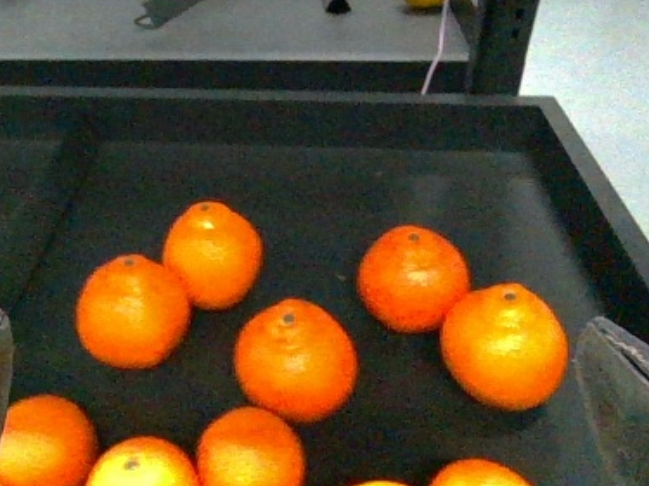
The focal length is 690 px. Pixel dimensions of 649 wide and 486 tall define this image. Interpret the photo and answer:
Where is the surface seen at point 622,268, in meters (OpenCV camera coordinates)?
(0.277, 0.023, 0.689)

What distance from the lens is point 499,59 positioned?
0.895 meters

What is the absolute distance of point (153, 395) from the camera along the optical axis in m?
0.583

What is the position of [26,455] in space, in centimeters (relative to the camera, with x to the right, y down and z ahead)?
(-20.6, 14.8, 46.8)

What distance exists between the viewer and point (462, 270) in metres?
0.634

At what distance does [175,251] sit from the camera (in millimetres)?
629

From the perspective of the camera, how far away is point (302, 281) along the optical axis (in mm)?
716

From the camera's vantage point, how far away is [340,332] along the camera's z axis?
0.558 meters

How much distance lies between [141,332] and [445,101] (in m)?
0.514

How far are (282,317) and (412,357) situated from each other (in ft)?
0.489

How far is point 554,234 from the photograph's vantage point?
78.9 cm

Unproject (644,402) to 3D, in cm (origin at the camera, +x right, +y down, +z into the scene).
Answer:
(3.9, 1.9, 9.2)

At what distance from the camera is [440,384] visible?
611 mm

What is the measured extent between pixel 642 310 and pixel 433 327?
18.4cm

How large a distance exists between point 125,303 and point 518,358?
0.309 meters

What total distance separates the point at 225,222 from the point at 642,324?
378 millimetres

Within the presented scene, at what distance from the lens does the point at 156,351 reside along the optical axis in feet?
1.864

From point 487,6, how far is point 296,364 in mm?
549
